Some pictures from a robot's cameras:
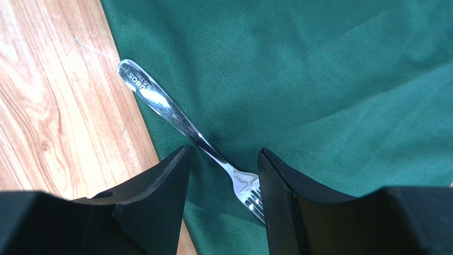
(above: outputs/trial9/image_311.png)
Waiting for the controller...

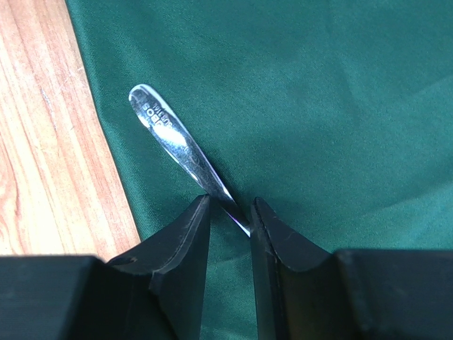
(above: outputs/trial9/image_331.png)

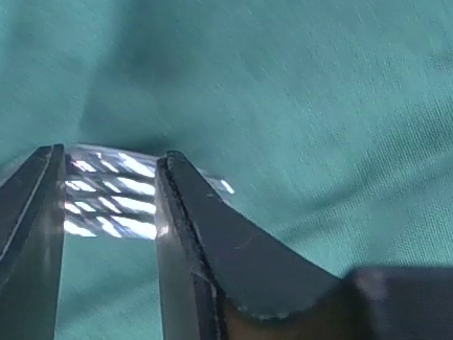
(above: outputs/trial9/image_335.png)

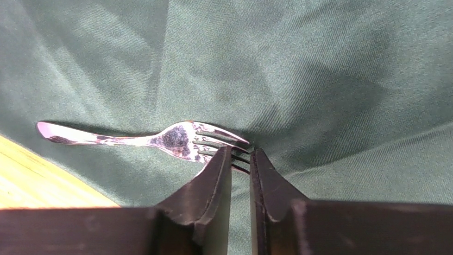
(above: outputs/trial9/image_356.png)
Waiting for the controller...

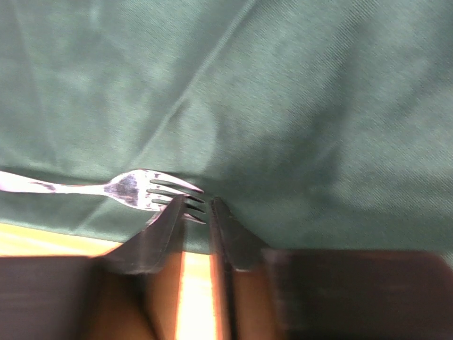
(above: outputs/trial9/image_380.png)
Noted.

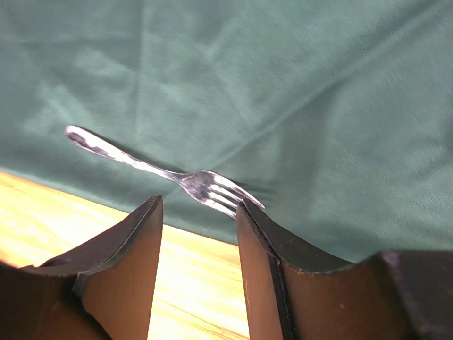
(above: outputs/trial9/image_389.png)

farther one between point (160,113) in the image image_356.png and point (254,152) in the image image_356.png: point (160,113) in the image image_356.png
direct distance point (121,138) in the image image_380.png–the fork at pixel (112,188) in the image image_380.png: 1.2 inches
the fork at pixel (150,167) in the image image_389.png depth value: 8.7 inches
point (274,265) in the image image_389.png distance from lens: 2.8 inches
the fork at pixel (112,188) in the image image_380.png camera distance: 6.6 inches
